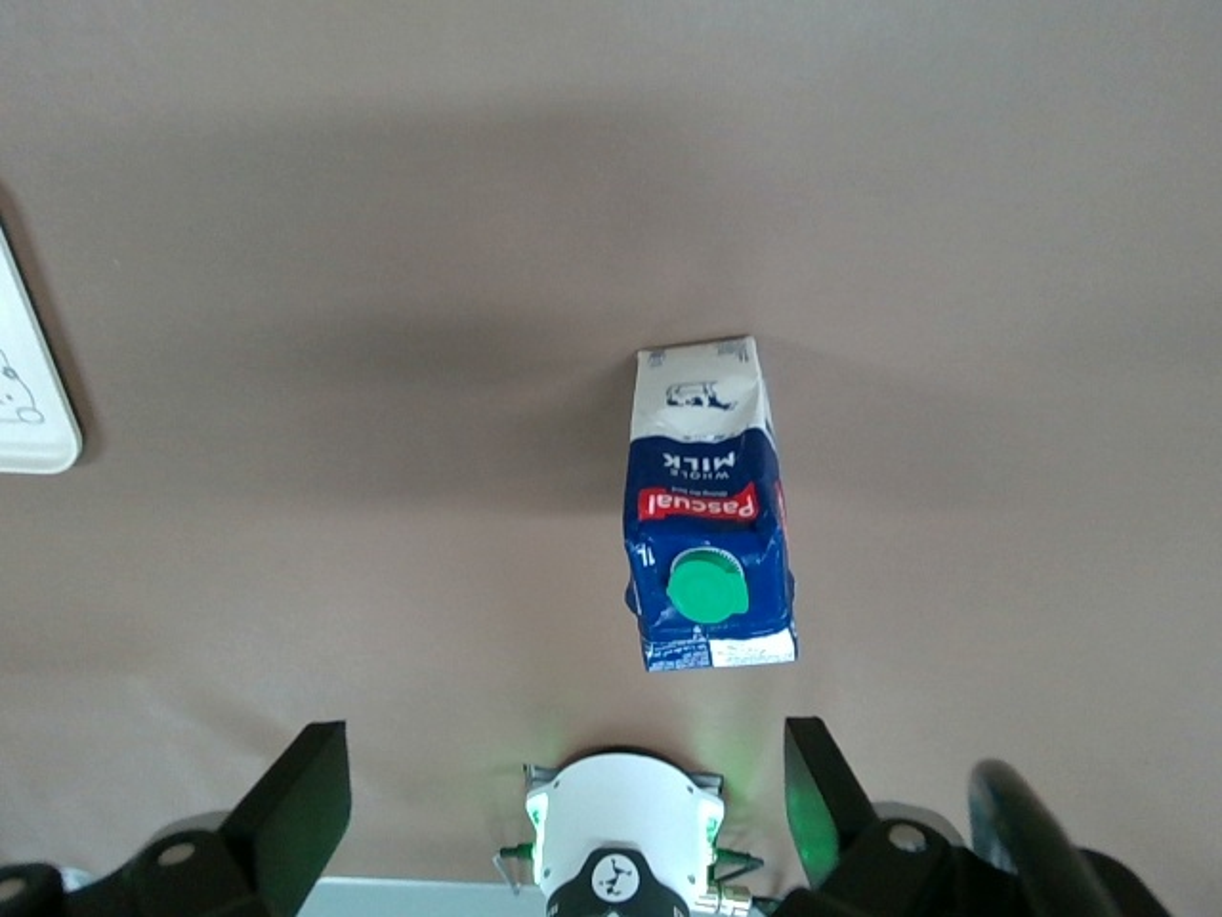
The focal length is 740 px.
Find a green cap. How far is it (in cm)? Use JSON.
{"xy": [707, 587], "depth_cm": 31.4}
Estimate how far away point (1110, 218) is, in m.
0.415
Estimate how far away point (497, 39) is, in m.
0.391
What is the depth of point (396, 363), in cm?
49.1
